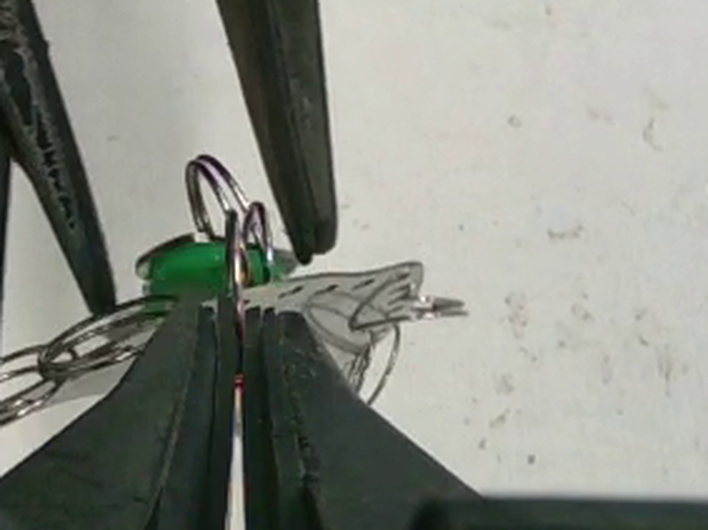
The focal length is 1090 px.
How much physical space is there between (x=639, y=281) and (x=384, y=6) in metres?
0.18

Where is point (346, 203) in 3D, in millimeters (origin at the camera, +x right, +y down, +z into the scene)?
(-4, -28, 489)

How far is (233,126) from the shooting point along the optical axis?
1.593ft

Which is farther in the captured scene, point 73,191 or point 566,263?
point 566,263

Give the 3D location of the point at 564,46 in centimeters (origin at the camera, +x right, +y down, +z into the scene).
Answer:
(10.8, -11.4, 56.9)

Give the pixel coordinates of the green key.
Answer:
[201, 261]

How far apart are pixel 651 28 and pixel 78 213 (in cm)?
50.0

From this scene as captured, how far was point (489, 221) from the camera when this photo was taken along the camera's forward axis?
0.51 meters

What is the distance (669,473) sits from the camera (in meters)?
0.49

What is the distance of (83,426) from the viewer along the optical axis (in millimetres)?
98

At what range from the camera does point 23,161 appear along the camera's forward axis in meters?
0.15

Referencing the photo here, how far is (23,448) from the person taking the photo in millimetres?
402

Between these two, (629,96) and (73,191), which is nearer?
(73,191)

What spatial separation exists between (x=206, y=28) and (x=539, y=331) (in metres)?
0.21

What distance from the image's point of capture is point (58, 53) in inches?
18.50

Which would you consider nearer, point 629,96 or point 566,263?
point 566,263

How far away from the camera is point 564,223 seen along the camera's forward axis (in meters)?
0.53

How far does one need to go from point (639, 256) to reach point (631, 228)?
1.4cm
